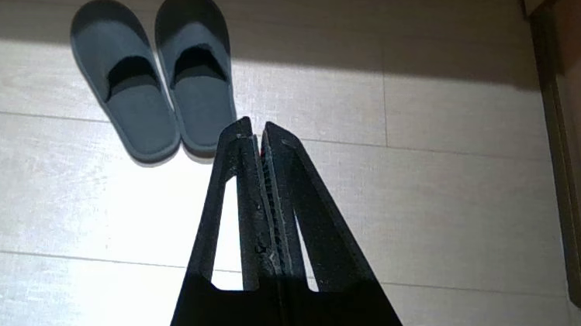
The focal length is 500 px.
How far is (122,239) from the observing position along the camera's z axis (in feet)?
2.09

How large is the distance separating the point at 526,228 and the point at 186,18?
22.22 inches

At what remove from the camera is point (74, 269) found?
613 mm

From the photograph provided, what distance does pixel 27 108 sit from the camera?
2.200ft

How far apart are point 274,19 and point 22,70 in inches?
15.49

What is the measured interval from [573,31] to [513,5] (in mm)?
130

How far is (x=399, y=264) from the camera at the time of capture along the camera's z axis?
27.40 inches

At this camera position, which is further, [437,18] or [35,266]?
[437,18]

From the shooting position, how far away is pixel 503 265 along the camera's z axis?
0.72 metres

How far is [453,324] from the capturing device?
0.68 metres

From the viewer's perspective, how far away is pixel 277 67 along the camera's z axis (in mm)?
765

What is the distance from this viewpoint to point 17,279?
1.951ft

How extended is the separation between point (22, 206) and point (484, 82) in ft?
2.31

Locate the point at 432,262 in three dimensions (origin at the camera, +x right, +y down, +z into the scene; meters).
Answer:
(0.186, 0.134, 0.706)

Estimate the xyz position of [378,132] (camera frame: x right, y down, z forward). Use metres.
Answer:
(0.125, -0.046, 0.759)

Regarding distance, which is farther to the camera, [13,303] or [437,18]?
[437,18]

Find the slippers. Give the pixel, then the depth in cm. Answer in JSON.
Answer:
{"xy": [151, 77], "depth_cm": 69.7}
